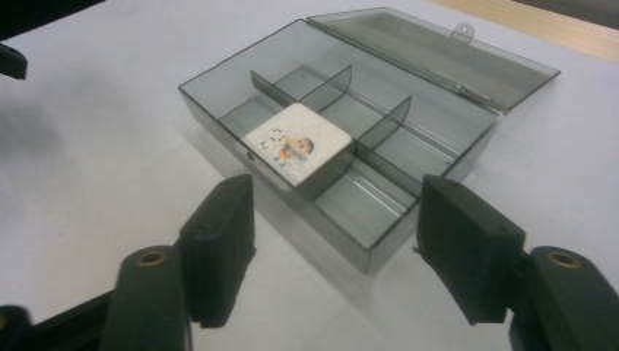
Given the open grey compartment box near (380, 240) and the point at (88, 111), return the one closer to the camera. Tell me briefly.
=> The open grey compartment box near (380, 240) is closer to the camera.
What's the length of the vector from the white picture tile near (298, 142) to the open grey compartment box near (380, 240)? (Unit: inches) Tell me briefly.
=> Around 3.6in, point to point.
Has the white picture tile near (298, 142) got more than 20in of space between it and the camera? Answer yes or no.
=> no
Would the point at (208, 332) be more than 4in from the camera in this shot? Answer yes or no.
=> yes
